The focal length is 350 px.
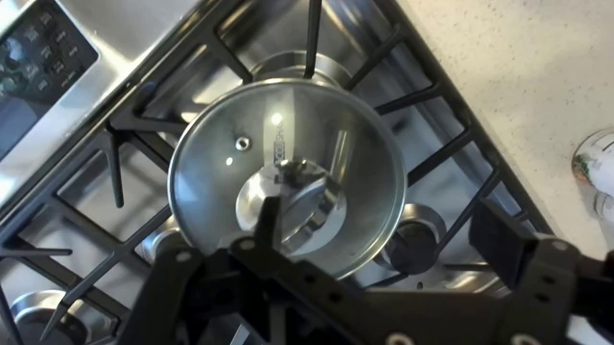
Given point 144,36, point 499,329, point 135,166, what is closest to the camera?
point 499,329

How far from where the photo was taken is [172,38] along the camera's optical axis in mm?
309

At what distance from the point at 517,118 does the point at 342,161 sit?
10.60 inches

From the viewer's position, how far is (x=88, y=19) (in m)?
0.321

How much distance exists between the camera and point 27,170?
366 millimetres

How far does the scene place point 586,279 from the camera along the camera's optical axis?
0.361ft

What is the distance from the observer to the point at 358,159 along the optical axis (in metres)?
0.249

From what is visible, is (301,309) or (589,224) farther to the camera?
(589,224)

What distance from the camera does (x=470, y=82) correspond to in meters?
0.380

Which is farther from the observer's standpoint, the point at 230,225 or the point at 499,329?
the point at 230,225

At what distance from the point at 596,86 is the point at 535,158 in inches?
3.86

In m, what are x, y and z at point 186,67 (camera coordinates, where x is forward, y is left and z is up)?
(0.338, 0.118, 0.102)

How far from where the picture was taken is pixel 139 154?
0.395 meters

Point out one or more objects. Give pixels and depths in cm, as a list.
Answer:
- metal loop handle (307,205): 22.7 cm

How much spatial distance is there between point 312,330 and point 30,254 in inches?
17.78

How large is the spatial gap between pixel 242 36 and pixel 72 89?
172mm

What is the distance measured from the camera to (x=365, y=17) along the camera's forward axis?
1.119ft

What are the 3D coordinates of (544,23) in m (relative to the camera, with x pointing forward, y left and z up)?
(0.361, -0.241, 0.154)
